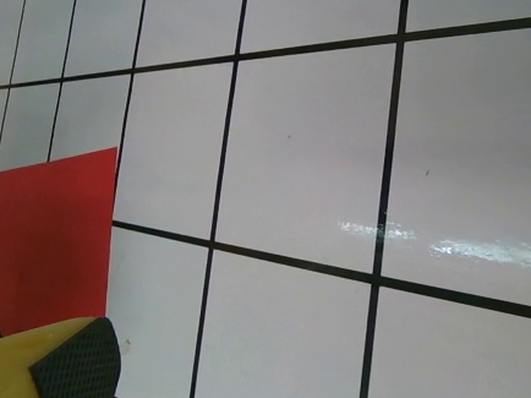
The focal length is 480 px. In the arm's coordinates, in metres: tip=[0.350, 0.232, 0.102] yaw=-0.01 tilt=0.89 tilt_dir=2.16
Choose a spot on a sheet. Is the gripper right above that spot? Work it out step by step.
Sheet: pixel (50, 243)
Going straight down, the gripper lands at: (498, 309)
Gap right in the image ≈ -0.321 m
Gap up in the image ≈ 0.040 m
Image right, in the arm's axes = (cos(yaw), sin(yaw)) = (cos(-0.01), sin(-0.01)) = (1.000, -0.010)
Image up, in the arm's axes = (-sin(yaw), cos(yaw)) = (0.010, 1.000)
Move = gap right × image right + gap up × image up = -0.321 × (1.000, -0.010) + 0.040 × (0.010, 1.000) = (-0.321, 0.043) m
New position = tip + move = (0.350, 0.232) + (-0.321, 0.043) = (0.029, 0.275) m
Distance to move = √((-0.321)² + 0.043²) = 0.324 m
Lined up (within 0.02 m)? 0.324 ≥ 0.02, so no
